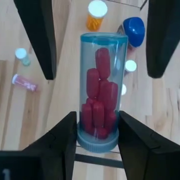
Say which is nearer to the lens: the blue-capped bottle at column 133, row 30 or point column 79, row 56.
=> the blue-capped bottle at column 133, row 30
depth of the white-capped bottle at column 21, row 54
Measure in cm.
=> 38.1 cm
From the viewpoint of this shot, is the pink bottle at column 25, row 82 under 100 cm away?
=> yep
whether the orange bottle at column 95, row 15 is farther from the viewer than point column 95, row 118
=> yep
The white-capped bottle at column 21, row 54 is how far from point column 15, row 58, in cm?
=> 7.0 cm
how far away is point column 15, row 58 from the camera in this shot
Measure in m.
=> 0.438 m
